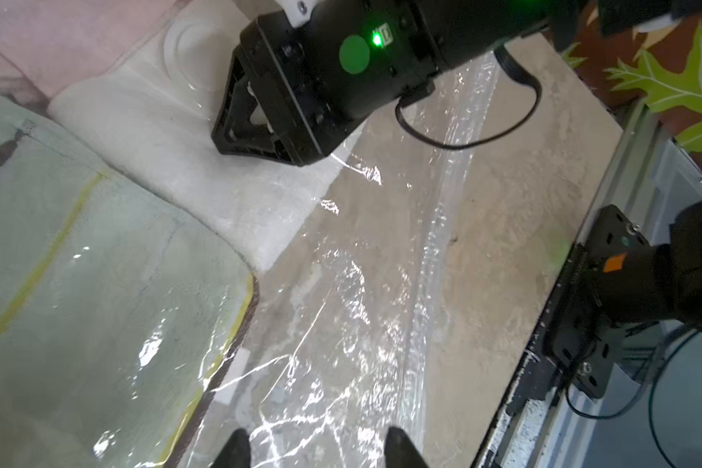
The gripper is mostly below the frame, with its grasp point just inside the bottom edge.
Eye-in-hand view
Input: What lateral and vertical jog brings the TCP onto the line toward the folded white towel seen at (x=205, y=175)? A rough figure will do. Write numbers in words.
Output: left: seventy-nine millimetres, up: twenty-six millimetres
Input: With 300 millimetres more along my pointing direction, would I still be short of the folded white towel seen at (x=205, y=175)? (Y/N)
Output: N
